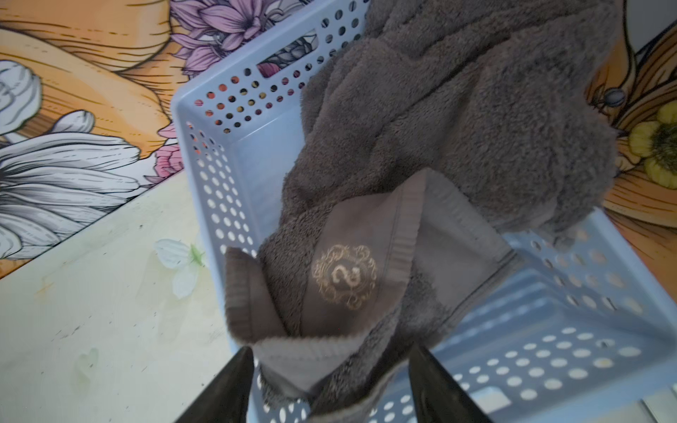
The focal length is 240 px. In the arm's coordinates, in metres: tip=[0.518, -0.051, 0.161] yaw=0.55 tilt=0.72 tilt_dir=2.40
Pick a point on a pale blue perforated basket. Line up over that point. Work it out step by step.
Pale blue perforated basket: at (562, 348)
Where the gripper would land: (352, 329)
Offset right in the image ≈ 0.140 m
Offset up in the image ≈ -0.015 m
Image right, in the arm's axes = (cos(yaw), sin(yaw)) = (cos(0.55), sin(0.55)) = (0.853, 0.523)
Image up, in the arm's axes = (-sin(yaw), cos(yaw)) = (-0.523, 0.853)
Move = offset right · image right + offset up · image up = 0.140 · (0.853, 0.523) + (-0.015) · (-0.523, 0.853) = (0.127, 0.060) m
New position = tip + move = (0.518, -0.051) + (0.127, 0.060) = (0.645, 0.009) m
Distance to move = √(0.127² + 0.060²) = 0.140 m
Lined up already (within 0.02 m)? 0.140 ≥ 0.02, so no
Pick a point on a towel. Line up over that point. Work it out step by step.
Towel: at (459, 146)
Where the gripper would land: (352, 329)
Offset right in the image ≈ 0.082 m
Offset up in the image ≈ 0.120 m
Image right, in the arm's axes = (cos(yaw), sin(yaw)) = (cos(0.55), sin(0.55)) = (0.853, 0.523)
Image up, in the arm's axes = (-sin(yaw), cos(yaw)) = (-0.523, 0.853)
Move = offset right · image right + offset up · image up = 0.082 · (0.853, 0.523) + 0.120 · (-0.523, 0.853) = (0.007, 0.145) m
New position = tip + move = (0.518, -0.051) + (0.007, 0.145) = (0.525, 0.094) m
Distance to move = √(0.007² + 0.145²) = 0.145 m
Lined up already (within 0.02 m)? 0.145 ≥ 0.02, so no
